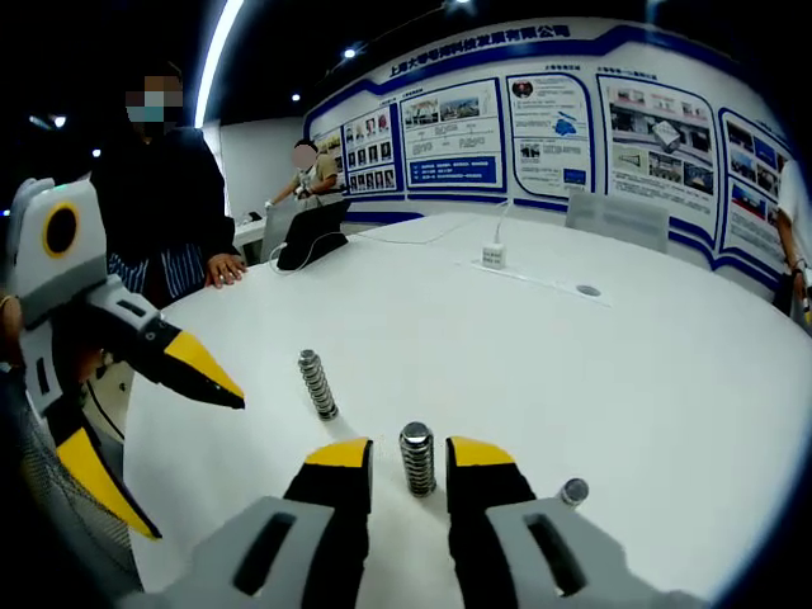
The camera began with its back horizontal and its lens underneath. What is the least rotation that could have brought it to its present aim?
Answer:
64 deg
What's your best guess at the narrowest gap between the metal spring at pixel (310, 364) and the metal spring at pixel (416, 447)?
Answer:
3.2 inches
